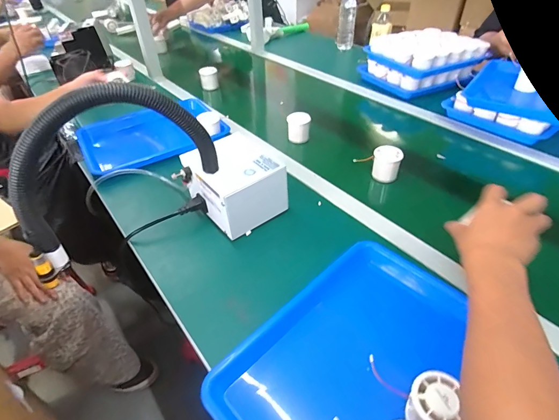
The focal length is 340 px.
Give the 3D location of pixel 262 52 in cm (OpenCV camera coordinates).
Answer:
(-6.9, -64.1, 139.4)

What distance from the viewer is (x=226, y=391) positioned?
0.407m

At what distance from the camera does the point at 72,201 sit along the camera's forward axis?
88.9 cm

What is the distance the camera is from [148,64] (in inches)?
44.90

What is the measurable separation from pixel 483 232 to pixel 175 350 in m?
1.045

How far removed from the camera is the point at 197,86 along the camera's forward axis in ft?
4.598

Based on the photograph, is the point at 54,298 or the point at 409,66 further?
the point at 409,66

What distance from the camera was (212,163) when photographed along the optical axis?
0.577 metres

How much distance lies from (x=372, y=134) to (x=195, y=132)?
723mm

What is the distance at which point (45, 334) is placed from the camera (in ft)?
2.643

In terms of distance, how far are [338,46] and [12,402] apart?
58.51 inches

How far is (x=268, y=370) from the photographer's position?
0.432m

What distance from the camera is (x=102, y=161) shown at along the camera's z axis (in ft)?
3.036

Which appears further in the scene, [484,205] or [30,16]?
[30,16]

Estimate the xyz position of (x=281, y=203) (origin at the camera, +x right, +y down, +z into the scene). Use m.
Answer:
(0.004, -0.013, 0.643)

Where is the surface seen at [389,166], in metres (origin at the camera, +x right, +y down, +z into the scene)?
(0.223, -0.089, 0.694)

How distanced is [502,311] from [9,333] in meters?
1.506

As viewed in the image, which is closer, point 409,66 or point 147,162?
point 147,162

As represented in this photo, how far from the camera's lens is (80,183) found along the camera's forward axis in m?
0.865

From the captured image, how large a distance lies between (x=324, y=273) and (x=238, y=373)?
180 mm

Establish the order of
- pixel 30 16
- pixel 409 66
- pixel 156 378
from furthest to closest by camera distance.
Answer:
1. pixel 30 16
2. pixel 156 378
3. pixel 409 66

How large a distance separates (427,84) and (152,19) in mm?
1094

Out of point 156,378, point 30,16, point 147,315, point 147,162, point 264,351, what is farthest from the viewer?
point 30,16
